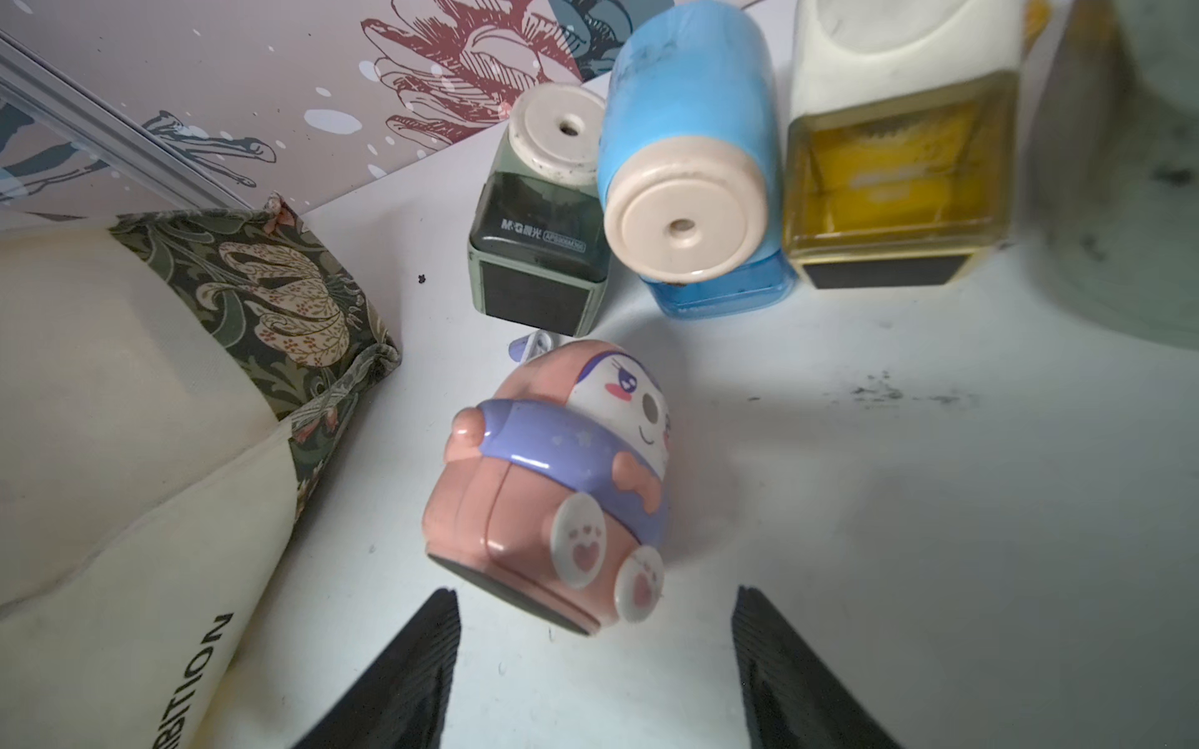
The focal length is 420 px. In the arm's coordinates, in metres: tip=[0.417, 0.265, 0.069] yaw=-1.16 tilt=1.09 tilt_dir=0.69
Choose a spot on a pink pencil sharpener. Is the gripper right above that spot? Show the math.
Pink pencil sharpener: at (547, 503)
Where the gripper would land: (613, 612)
Gap right in the picture ≈ -0.009 m
Gap up in the picture ≈ 0.021 m
Picture right, in the arm's axes = (cos(yaw), sin(yaw)) = (cos(-1.16), sin(-1.16)) = (0.399, -0.917)
Picture up, in the arm's axes = (-sin(yaw), cos(yaw)) = (0.917, 0.399)
Move = gap right · picture right + gap up · picture up = -0.009 · (0.399, -0.917) + 0.021 · (0.917, 0.399) = (0.016, 0.017) m
Goal = tip + move = (0.417, 0.265) + (0.016, 0.017) = (0.433, 0.282) m
Distance to move = √(0.016² + 0.017²) = 0.023 m
Lined up (within 0.02 m)? 0.023 ≥ 0.02, so no
